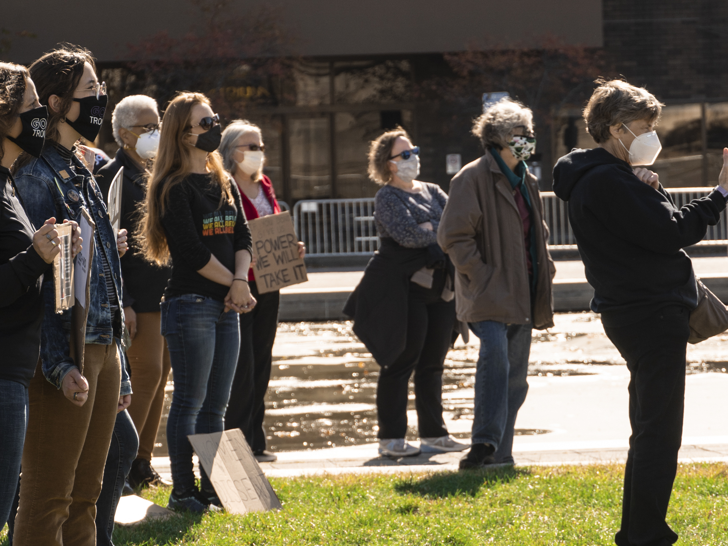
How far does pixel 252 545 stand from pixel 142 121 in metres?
2.93

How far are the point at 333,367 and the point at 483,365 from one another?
850 centimetres

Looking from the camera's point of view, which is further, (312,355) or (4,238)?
(312,355)

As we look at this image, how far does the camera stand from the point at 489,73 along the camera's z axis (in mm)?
41471

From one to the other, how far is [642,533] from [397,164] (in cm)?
547

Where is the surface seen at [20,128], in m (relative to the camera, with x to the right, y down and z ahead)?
(-1.04, -0.44, 6.09)

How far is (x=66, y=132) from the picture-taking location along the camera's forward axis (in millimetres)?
6977

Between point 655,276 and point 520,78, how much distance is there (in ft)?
112

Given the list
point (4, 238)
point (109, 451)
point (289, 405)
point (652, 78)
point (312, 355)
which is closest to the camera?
point (4, 238)

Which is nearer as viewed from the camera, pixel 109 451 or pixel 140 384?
pixel 109 451

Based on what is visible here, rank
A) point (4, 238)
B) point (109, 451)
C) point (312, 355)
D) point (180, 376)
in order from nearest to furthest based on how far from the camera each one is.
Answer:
point (4, 238), point (109, 451), point (180, 376), point (312, 355)

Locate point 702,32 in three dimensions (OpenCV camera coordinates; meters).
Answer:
(7.61, -5.41, 45.38)

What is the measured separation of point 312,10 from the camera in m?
41.0

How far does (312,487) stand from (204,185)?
189cm

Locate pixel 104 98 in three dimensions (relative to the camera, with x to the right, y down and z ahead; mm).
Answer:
(-913, -614, 7071)

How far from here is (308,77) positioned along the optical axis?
4475 cm

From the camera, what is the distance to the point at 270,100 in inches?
1754

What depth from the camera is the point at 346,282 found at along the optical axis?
31.0m

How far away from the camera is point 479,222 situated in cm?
1192

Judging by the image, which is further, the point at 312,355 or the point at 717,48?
the point at 717,48

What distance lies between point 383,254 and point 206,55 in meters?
27.1

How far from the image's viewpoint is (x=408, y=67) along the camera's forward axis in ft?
145

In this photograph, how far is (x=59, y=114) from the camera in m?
6.94
